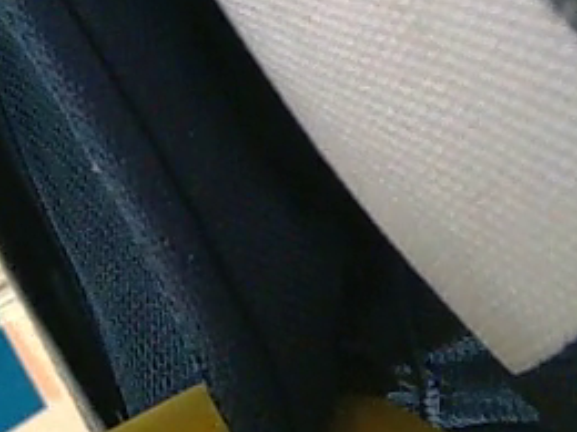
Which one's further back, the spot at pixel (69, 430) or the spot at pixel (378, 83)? the spot at pixel (69, 430)
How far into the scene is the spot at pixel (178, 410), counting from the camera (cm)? around 8.5 cm
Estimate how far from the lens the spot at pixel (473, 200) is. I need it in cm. around 6.5 cm
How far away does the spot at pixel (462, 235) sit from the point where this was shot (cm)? around 6.8 cm
